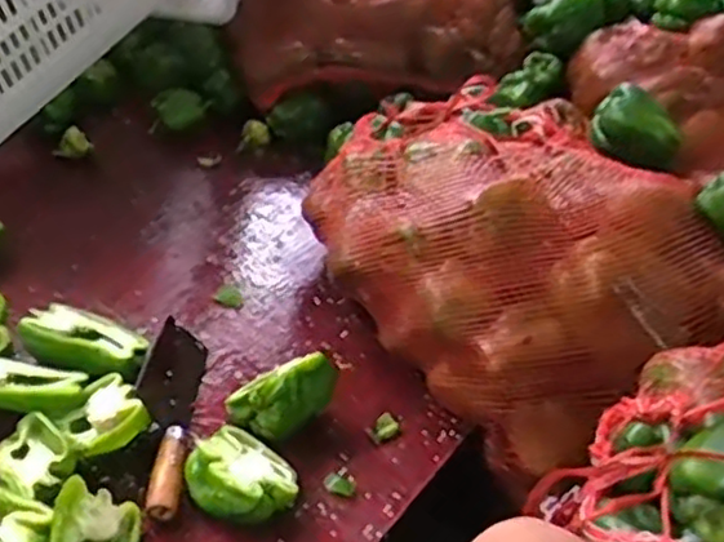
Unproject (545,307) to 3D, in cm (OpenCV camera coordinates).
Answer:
(16.4, 3.4, 76.3)

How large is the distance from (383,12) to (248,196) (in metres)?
0.34

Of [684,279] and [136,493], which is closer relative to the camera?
[136,493]

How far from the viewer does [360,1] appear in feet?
4.03

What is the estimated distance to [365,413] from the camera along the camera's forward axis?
80.9 cm

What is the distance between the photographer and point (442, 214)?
2.591ft

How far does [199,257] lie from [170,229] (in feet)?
0.26

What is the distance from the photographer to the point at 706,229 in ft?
2.75

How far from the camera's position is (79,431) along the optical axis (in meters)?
0.70

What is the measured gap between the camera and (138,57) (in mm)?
1181

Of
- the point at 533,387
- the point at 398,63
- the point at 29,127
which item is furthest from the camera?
the point at 398,63

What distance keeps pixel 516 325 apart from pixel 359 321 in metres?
0.21

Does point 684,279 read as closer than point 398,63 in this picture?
Yes

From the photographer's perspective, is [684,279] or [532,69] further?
[532,69]

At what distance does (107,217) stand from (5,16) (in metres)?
0.26

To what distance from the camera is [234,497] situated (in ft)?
2.19

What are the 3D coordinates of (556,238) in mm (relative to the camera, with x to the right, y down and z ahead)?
(177, -29, 778)

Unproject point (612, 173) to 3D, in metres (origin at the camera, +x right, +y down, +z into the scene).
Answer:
(0.247, -0.095, 0.852)

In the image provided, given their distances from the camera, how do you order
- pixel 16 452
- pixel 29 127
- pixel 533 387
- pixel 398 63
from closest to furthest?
pixel 16 452 < pixel 533 387 < pixel 29 127 < pixel 398 63

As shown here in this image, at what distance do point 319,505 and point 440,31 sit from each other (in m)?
0.77

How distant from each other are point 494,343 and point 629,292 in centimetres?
12.7

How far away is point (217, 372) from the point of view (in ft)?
2.68

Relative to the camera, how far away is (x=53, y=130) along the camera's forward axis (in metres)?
1.08
